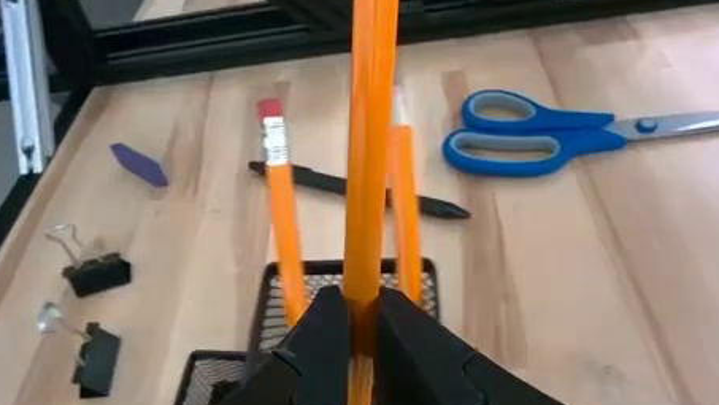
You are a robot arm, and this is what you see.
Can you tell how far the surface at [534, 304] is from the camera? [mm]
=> 250mm
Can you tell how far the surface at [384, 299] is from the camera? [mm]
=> 99mm
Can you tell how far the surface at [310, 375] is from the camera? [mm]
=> 67mm
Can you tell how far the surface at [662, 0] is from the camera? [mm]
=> 400mm
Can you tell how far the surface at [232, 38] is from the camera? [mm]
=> 438mm
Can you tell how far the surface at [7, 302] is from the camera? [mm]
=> 288mm
